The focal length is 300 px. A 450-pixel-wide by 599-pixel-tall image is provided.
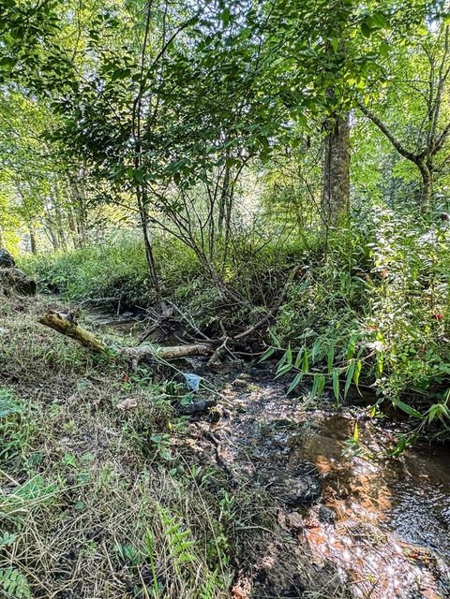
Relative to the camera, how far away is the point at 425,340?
6.30ft

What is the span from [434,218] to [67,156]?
148 inches

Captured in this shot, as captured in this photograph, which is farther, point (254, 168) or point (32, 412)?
point (254, 168)

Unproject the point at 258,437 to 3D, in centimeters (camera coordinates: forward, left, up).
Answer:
(228, -25, -103)

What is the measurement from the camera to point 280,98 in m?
2.31

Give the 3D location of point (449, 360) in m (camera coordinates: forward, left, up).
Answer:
(1.99, -1.46, -0.40)

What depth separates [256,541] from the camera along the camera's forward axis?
1385mm

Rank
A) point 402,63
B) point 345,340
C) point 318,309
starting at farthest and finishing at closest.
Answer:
point 402,63
point 318,309
point 345,340

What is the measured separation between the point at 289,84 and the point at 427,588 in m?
3.08

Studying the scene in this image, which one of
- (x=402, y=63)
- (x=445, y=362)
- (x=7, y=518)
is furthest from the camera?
(x=402, y=63)

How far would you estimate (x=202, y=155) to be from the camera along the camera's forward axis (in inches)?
99.2

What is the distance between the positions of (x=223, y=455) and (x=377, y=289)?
162 centimetres

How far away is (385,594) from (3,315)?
13.1 feet

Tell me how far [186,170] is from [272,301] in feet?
7.36

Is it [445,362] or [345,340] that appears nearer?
[445,362]

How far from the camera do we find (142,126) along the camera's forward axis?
323 centimetres

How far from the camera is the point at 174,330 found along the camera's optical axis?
15.0 ft

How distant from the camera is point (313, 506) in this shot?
1676mm

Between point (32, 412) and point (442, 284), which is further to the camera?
point (442, 284)

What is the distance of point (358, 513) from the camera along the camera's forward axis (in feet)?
5.37

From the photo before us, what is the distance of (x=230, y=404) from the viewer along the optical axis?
268 cm

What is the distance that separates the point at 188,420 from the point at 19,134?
8.71 meters

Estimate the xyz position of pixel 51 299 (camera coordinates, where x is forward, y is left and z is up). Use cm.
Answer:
(605, 345, -1)
